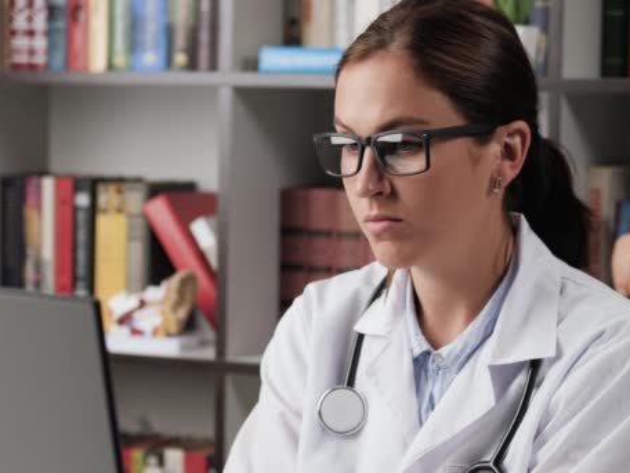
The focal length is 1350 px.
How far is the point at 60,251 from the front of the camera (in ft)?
9.03

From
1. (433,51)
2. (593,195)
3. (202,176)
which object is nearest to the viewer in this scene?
(433,51)

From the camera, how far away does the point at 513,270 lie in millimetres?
1593

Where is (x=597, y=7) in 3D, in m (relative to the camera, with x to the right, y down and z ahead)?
(0.50, -0.40, 2.39)

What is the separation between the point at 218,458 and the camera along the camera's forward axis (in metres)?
2.50

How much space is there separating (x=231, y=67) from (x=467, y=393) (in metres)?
1.06

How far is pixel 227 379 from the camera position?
247cm

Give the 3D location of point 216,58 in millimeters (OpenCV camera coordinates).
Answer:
(-186, -334, 2539)

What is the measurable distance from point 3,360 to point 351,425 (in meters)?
0.57

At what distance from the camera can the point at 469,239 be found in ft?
5.01

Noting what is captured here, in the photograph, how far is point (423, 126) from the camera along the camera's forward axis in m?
1.46

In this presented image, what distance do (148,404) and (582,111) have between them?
1.17 meters

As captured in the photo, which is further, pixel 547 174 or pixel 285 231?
pixel 285 231

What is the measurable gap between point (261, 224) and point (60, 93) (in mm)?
736

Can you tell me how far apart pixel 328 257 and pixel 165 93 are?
0.61 meters

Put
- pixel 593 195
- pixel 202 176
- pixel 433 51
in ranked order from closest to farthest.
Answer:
pixel 433 51
pixel 593 195
pixel 202 176

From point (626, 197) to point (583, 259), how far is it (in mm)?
687

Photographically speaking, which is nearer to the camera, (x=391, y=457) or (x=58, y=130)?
(x=391, y=457)

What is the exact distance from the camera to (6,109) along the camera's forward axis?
2856mm

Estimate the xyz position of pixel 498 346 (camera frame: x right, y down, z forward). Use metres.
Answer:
(0.21, 0.12, 1.52)

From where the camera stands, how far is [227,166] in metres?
2.42

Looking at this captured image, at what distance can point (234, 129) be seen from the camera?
2.43m

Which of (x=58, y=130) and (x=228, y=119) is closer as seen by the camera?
(x=228, y=119)
